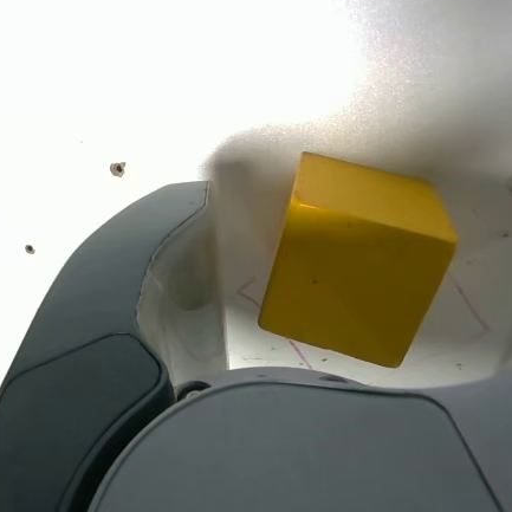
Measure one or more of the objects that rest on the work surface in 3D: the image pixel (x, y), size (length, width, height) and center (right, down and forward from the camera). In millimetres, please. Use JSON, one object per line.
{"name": "yellow cube", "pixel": [363, 256], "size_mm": [40, 39, 41], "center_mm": [26, -2, 135]}

